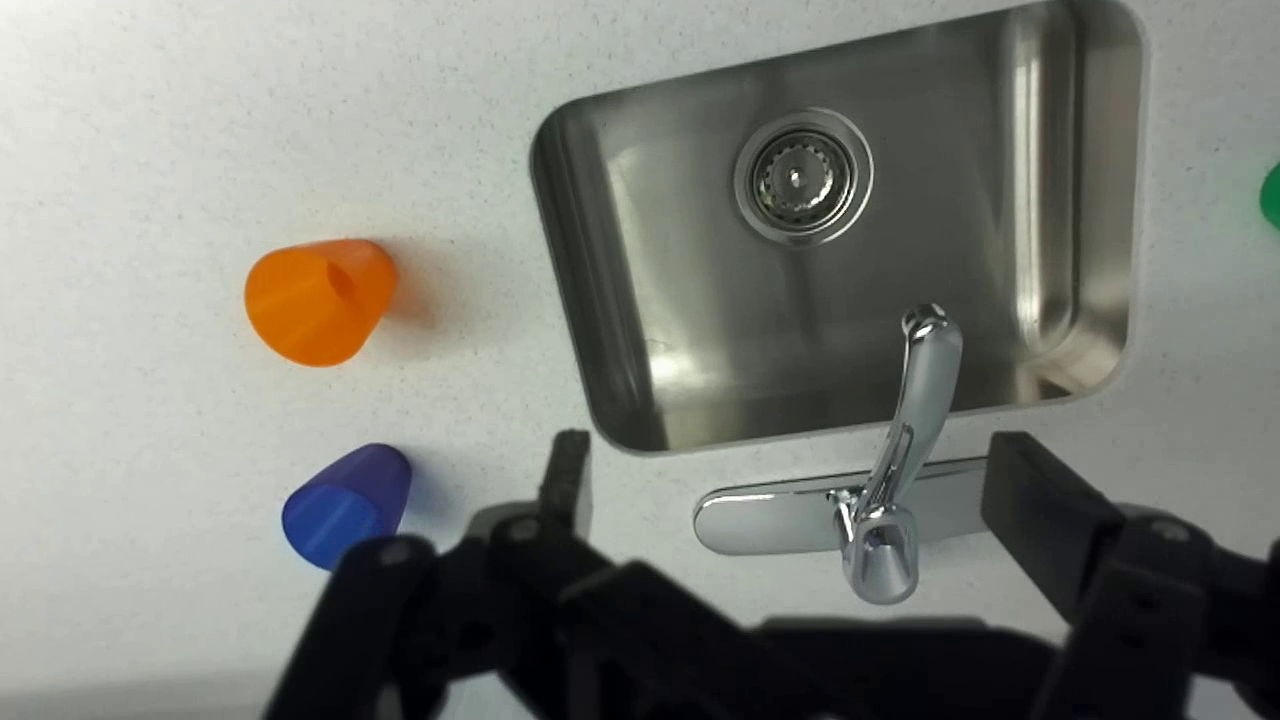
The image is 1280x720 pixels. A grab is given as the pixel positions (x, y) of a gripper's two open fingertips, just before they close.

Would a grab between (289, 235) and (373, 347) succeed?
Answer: Yes

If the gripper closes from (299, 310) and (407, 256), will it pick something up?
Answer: No

